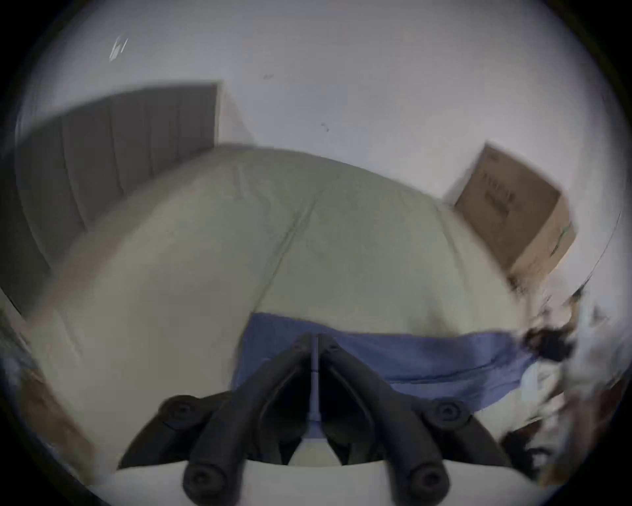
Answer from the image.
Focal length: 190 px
Relative to the camera, point (311, 157) sits at a depth of 34.8 inches.
From where the picture was taken, point (307, 105) is about 29.0 inches away.
Looking through the camera, point (187, 283) is about 9.5 inches away.
Comparing point (282, 163) and point (282, 298), the smaller distance from the camera belongs to point (282, 298).
Along the camera's viewing axis, point (436, 209) is 32.5 inches out.
As far as I can tell, point (312, 295) is 11.4 inches from the camera.
Point (436, 209) lies at a distance from point (307, 105) of about 32.9 inches.
